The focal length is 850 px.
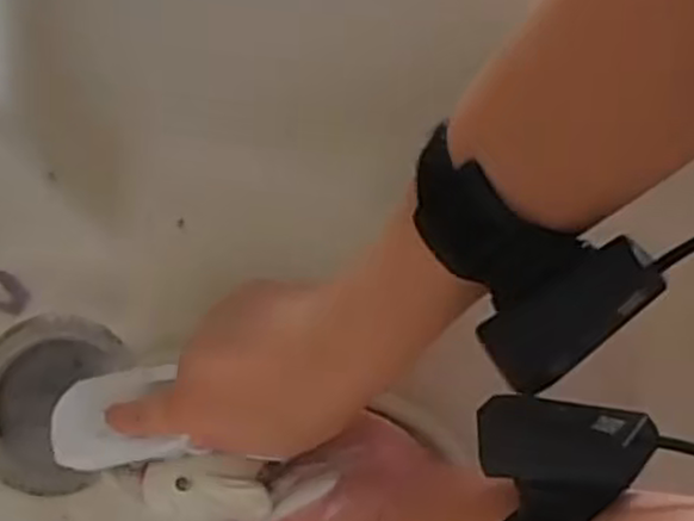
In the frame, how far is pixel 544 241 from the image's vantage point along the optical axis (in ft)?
1.094

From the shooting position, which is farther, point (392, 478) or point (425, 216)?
point (392, 478)

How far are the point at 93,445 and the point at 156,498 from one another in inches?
2.05

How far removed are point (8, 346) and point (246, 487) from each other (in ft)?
0.650

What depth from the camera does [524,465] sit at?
1.185 ft

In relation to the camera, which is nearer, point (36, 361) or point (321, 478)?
point (321, 478)

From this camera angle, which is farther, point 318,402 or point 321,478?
point 321,478

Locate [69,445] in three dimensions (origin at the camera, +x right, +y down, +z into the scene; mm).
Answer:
(-157, 105, 475)

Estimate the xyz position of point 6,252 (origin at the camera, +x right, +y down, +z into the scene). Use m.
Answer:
(-0.218, -0.005, 0.538)

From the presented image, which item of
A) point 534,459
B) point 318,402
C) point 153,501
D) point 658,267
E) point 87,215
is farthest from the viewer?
point 87,215

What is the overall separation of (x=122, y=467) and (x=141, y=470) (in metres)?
0.012

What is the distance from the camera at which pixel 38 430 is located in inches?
21.32

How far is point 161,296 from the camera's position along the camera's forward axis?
559mm

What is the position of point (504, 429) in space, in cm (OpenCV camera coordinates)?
(6.9, 7.4, 36.9)

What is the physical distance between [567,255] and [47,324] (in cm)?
35.5

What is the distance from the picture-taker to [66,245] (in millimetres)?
544

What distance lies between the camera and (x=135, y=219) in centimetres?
55.0

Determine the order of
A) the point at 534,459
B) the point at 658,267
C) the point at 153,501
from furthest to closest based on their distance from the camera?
the point at 153,501, the point at 534,459, the point at 658,267

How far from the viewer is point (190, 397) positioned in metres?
0.429

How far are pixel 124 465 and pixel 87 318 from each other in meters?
0.111

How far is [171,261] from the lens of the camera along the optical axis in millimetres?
559

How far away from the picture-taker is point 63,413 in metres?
0.483
